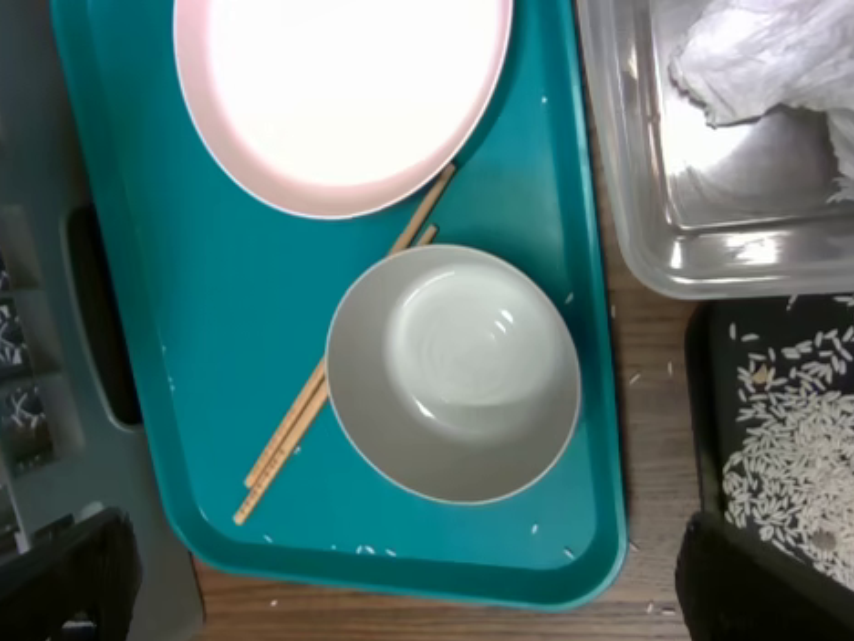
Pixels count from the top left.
How far ahead of the fingertips, along the approach axis, is the grey-white bowl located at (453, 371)? Roughly is fine.
Answer: 201 mm
Along the line the hand is pointing, how far ahead of the fingertips does the chopstick located at (311, 399) lie? Roughly is fine.
Answer: 232 mm
So if I just push forward from here, do I pass within 40 mm of the grey-white bowl? (Y/N)
Answer: N
